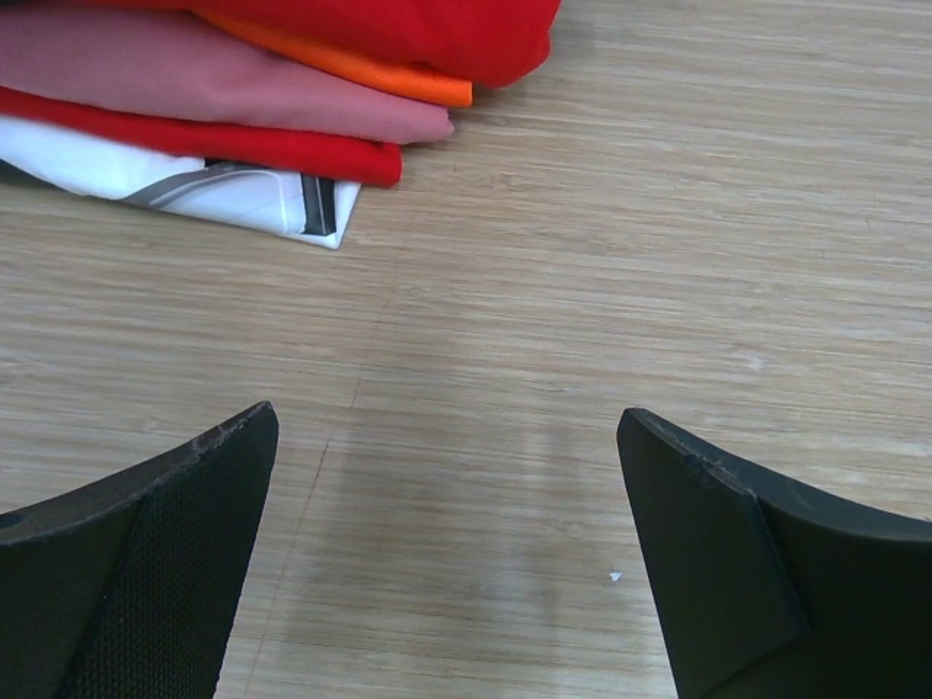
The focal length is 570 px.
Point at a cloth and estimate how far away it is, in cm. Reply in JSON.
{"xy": [206, 76], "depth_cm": 19.7}
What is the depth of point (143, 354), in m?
0.21
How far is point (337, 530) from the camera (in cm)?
18.7
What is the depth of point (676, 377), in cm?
21.2
